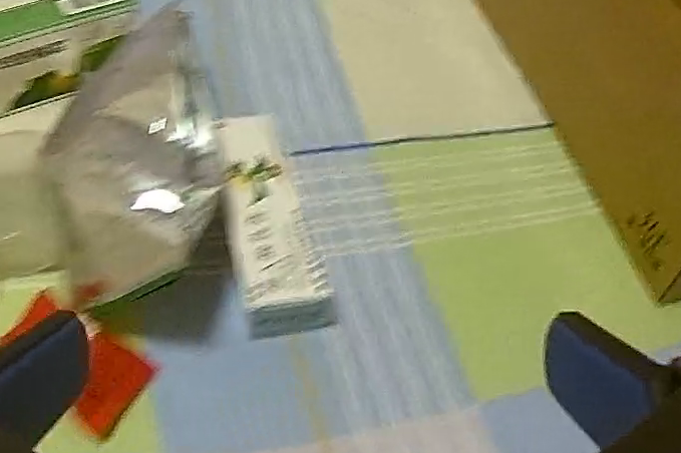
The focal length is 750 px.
From the image, the width of the foil pouch is estimated at 8.6 centimeters.
Measured point to point, the brown cardboard box at (655, 8) and the foil pouch at (131, 162) are 27.5 centimeters apart.
